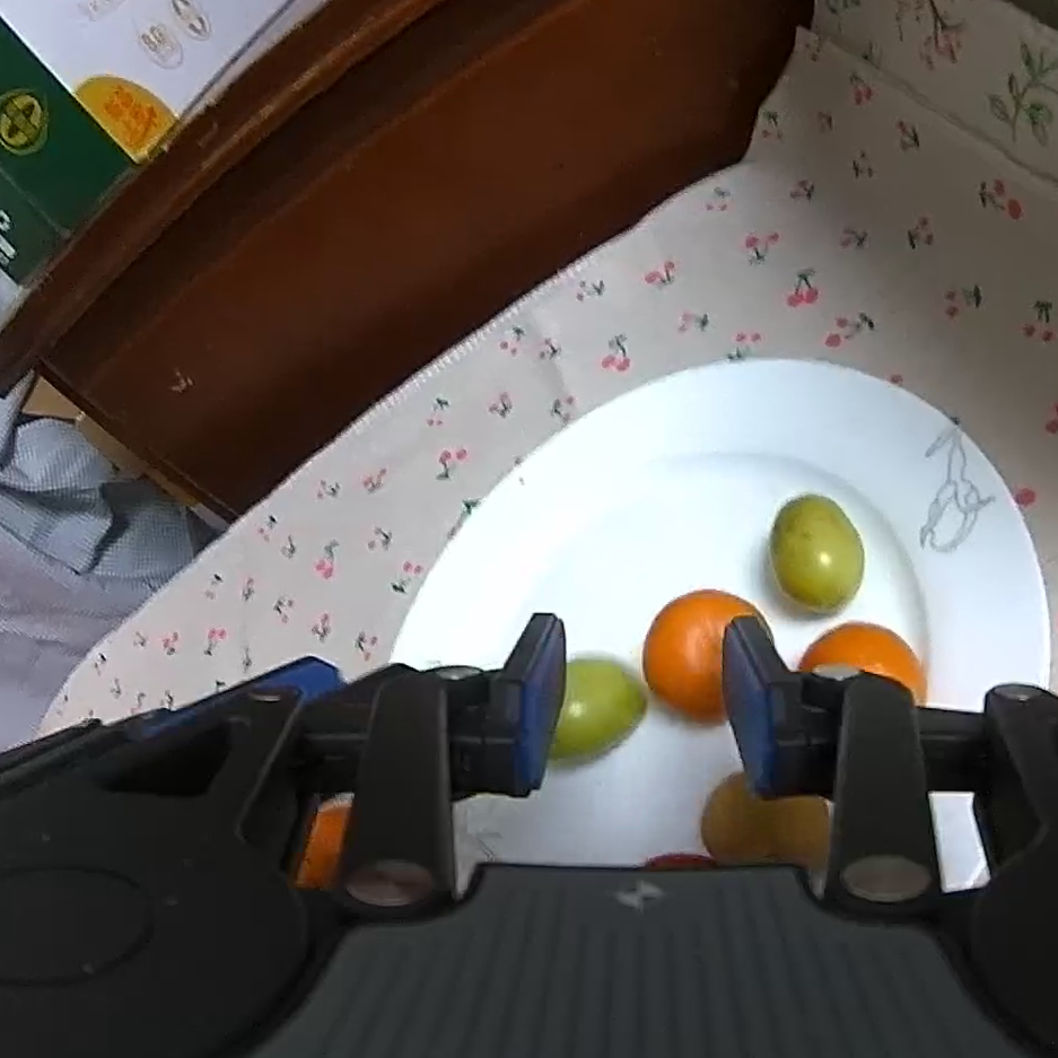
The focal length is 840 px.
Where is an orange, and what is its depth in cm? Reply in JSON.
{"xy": [691, 653], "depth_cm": 20.4}
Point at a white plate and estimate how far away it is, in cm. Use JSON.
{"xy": [705, 425], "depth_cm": 26.6}
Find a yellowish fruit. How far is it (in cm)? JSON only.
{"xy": [755, 819], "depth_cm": 16.5}
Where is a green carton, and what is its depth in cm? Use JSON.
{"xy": [6, 52], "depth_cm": 25.2}
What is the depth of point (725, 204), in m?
0.338
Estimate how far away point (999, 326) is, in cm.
23.8
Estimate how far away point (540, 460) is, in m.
0.291
